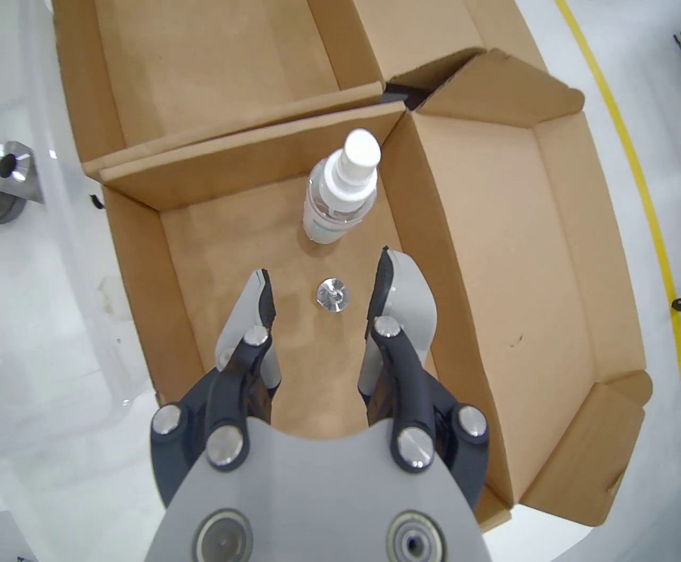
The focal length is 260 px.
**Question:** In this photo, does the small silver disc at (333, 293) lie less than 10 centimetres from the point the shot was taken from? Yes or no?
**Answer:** No.

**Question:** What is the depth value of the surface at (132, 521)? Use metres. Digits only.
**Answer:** 0.213

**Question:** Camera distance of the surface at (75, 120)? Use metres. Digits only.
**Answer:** 0.153

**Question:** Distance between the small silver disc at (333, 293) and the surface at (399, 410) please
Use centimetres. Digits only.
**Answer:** 16.8

